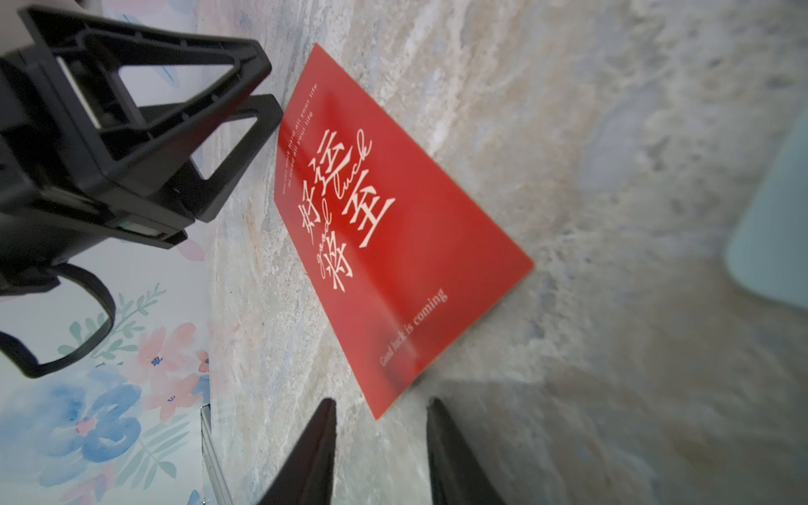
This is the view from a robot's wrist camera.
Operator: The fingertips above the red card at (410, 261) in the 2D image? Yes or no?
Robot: No.
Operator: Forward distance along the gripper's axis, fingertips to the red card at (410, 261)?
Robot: 26 mm more.
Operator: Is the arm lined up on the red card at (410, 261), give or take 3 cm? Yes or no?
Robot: no
